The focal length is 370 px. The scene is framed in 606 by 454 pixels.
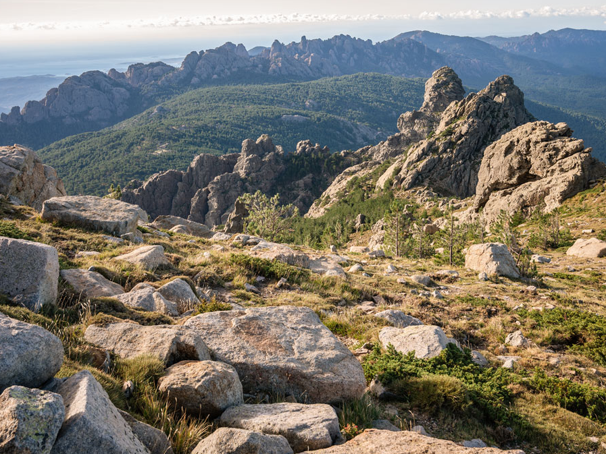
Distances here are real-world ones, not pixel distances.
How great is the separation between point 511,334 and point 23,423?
11.1 meters

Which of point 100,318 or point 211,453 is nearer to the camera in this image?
point 211,453

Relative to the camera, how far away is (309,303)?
11.5m

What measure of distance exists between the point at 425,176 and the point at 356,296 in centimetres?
6346

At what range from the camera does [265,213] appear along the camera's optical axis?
135 feet

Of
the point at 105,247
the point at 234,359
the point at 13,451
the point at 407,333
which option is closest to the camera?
the point at 13,451

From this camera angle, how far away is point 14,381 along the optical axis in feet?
13.2

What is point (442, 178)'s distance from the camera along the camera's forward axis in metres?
69.5

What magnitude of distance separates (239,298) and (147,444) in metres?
7.23

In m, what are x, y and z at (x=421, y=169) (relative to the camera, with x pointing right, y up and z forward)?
(23.22, 11.23, 71.94)

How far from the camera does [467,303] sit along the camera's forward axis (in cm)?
1346

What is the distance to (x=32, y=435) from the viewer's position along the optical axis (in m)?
3.09

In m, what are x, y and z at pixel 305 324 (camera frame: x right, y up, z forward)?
(0.05, -2.00, 7.57)

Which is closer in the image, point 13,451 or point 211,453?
point 13,451

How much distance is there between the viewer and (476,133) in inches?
2768

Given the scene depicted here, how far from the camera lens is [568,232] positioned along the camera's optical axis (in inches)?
1052

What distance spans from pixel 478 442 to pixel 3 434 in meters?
5.97

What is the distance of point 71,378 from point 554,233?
30492 millimetres

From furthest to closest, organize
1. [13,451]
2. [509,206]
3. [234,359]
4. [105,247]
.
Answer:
1. [509,206]
2. [105,247]
3. [234,359]
4. [13,451]

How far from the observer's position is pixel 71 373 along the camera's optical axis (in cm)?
478

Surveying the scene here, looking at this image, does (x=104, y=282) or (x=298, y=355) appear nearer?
(x=298, y=355)

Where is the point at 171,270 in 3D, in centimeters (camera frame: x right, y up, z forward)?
(-436, -146, 1232)

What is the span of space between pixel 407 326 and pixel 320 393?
195 inches
